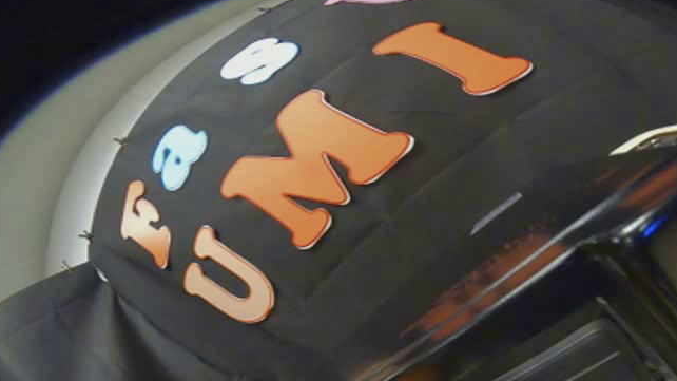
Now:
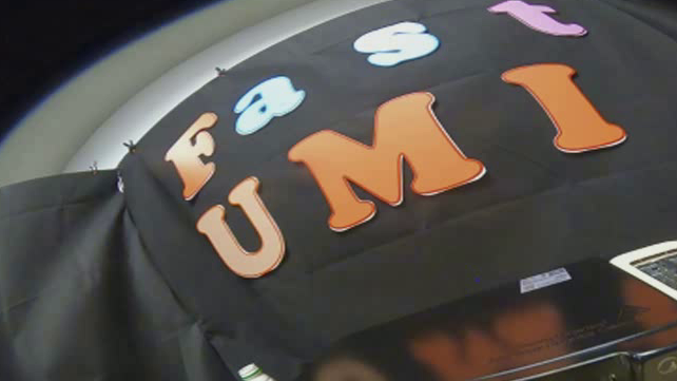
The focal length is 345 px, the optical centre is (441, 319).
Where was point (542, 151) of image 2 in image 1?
[458, 102]
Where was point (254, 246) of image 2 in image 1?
[243, 290]
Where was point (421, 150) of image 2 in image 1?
[339, 142]
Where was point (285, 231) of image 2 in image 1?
[261, 266]
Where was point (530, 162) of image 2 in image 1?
[452, 115]
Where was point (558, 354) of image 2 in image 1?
moved
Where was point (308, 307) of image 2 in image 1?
[321, 337]
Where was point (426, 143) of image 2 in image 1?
[340, 134]
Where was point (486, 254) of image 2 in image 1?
[463, 221]
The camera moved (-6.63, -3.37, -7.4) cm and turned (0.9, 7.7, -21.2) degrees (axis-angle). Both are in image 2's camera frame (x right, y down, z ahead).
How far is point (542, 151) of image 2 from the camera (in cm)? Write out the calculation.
In image 1: (458, 102)
Lens distortion: too large to triangulate
Depth ≈ 60.3 cm
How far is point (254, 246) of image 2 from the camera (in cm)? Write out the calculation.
In image 1: (243, 290)
Lens distortion: too large to triangulate
Depth ≈ 83.5 cm
